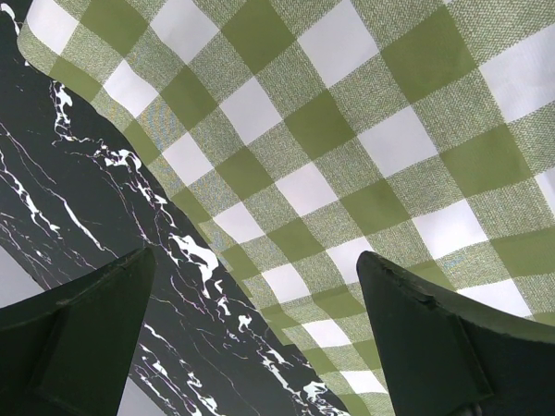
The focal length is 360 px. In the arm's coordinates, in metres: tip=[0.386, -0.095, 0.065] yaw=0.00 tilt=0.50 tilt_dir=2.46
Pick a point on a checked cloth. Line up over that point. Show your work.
Checked cloth: pixel (321, 125)
Going straight down, the gripper lands at: (295, 200)
Error right in the image: about 0.010 m
Error up in the image: about 0.043 m
Image right, in the arm's axes = (cos(yaw), sin(yaw)) = (cos(0.00), sin(0.00)) = (1.000, 0.000)
Image up, in the arm's axes = (-sin(yaw), cos(yaw)) = (0.000, 1.000)
Move = error right * image right + error up * image up = 0.010 * (1.000, 0.000) + 0.043 * (0.000, 1.000) = (0.010, 0.043) m
New position = tip + move = (0.386, -0.095) + (0.010, 0.043) = (0.396, -0.052) m
Length of the move = sqrt(0.010^2 + 0.043^2) = 0.044 m
Lined up before the move (within 0.02 m)? 0.044 >= 0.02, so no
